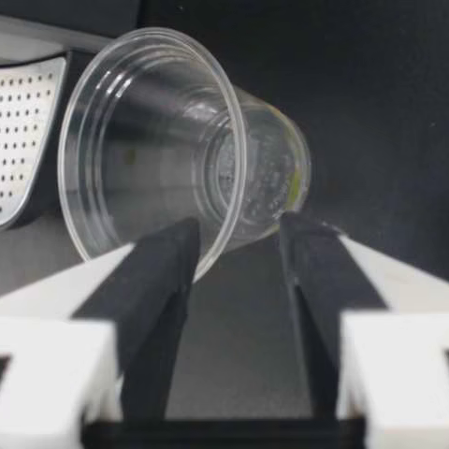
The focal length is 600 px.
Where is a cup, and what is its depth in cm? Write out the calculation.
Position in the image: (165, 144)
Endpoints: (73, 93), (250, 242)
Size in the image = √((250 − 73)² + (242 − 93)²) = 231 px
Real size ≈ 9.6 cm
Distance from the camera = focal length × real size ÷ size in the image = 600 × 9.6 ÷ 231 = 24.9 cm
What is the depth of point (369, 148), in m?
0.229
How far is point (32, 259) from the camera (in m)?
0.376
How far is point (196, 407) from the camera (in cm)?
28.6
